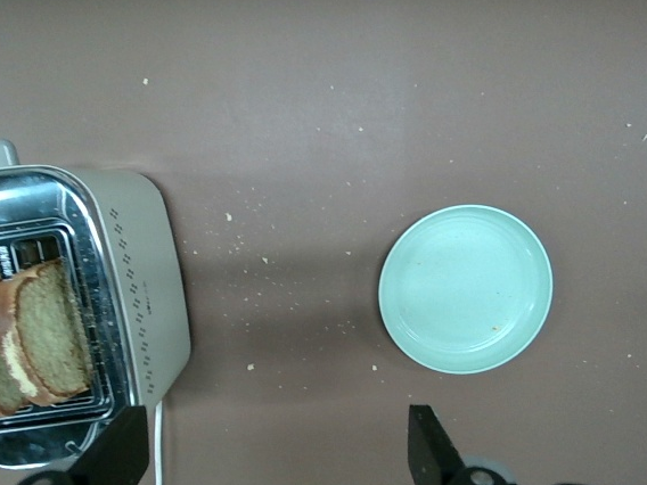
Prompt: Would the horizontal pixel coordinate of the centre be larger than that of the mint-green plate at <467, 289>?
Response: No.

Prompt: In a top-bottom mirrored copy of this photo, which side shows the toaster at <133, 278>, right or left?
Response: Left.

